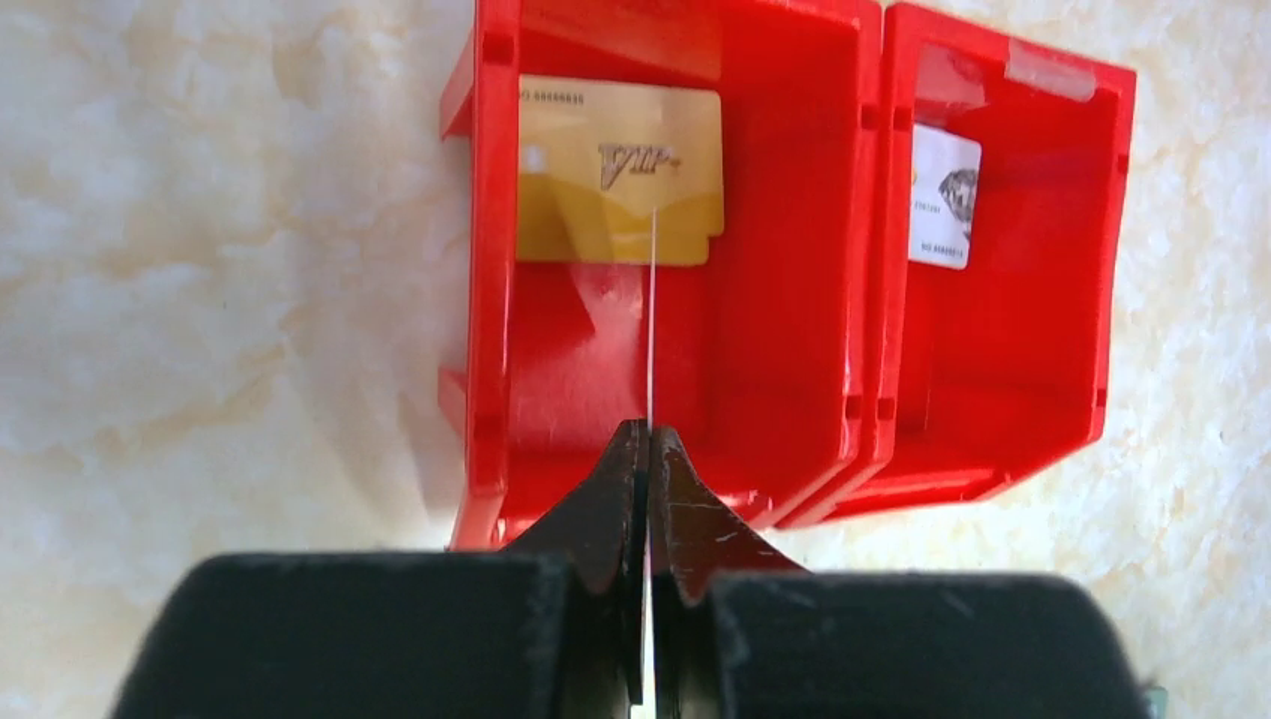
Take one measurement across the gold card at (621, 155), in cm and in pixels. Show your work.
Actual size ≈ 6.3 cm
Endpoints: (619, 263), (623, 85)
Size in the image = √((623 - 619)² + (263 - 85)²) = 178 px
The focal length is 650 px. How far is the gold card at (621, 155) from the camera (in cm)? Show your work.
Distance from the camera = focal length · actual size / size in the image = 650 · 6.3 / 178 = 23.0 cm
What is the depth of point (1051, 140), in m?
0.26
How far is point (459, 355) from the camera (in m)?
0.23
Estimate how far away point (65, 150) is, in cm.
18.3
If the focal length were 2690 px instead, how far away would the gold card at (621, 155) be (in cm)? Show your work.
Distance from the camera = focal length · actual size / size in the image = 2690 · 6.3 / 178 = 95.2 cm
